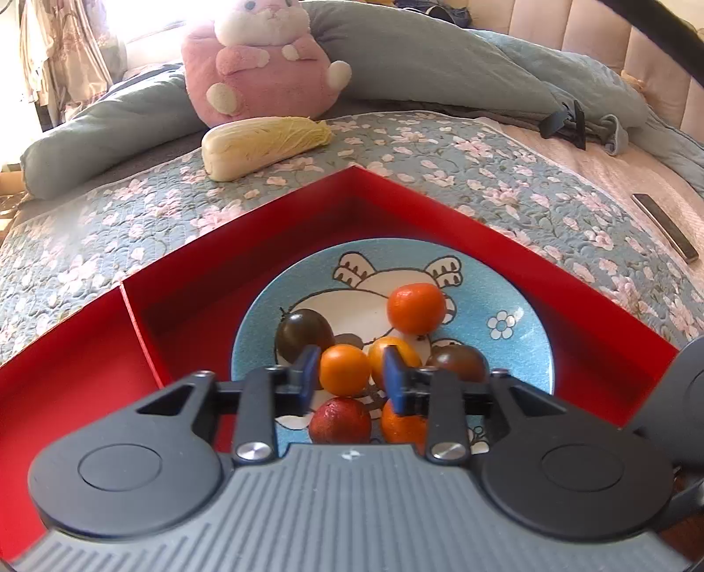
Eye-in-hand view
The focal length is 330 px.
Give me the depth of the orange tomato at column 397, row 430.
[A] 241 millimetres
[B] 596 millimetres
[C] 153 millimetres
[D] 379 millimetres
C
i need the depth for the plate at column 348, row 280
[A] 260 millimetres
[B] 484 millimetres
A
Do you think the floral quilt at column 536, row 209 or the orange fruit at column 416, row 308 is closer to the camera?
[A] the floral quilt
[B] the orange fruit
B
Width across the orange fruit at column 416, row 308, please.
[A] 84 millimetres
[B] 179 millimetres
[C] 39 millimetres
C
